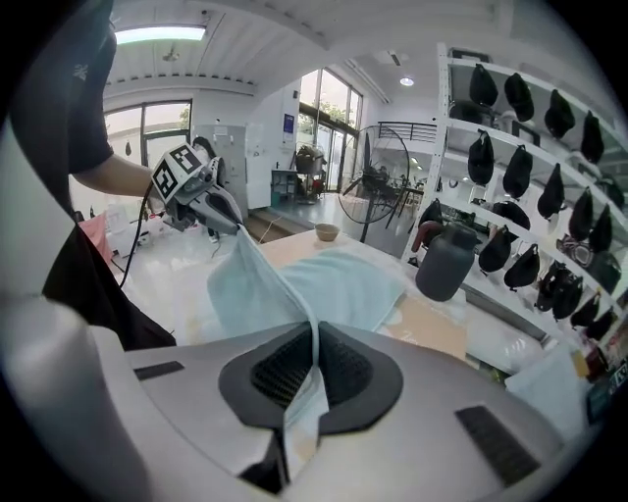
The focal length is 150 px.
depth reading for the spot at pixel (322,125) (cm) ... 376
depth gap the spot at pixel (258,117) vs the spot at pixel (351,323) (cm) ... 207
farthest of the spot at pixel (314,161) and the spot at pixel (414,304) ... spot at pixel (314,161)
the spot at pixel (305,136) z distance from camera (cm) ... 356
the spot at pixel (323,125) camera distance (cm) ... 381
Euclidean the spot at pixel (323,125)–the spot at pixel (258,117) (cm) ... 228
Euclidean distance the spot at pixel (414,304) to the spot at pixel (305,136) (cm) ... 465
